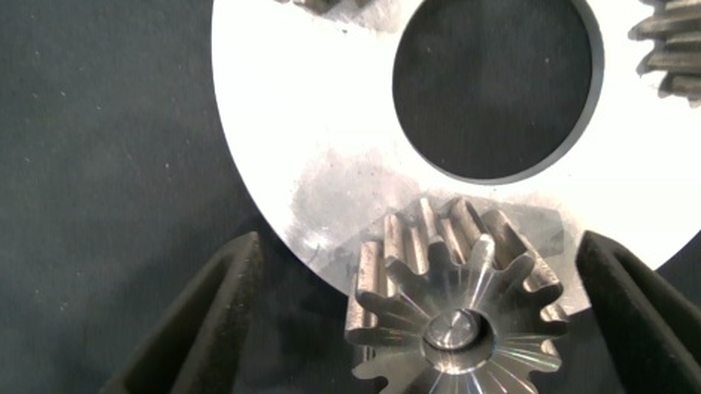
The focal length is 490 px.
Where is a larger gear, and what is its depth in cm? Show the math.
Position in the image: (452, 323)
Opposite edges: (351, 297), (565, 330)
Apparent span = sqrt((565 - 351)^2 + (330 - 297)^2) = 217 px
Physical span ≈ 4.8 cm
Depth = focal length * physical span / apparent span = 490 * 4.8 / 217 = 10.8 cm
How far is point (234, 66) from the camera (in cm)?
11.5
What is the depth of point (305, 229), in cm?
13.1
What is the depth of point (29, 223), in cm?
14.1
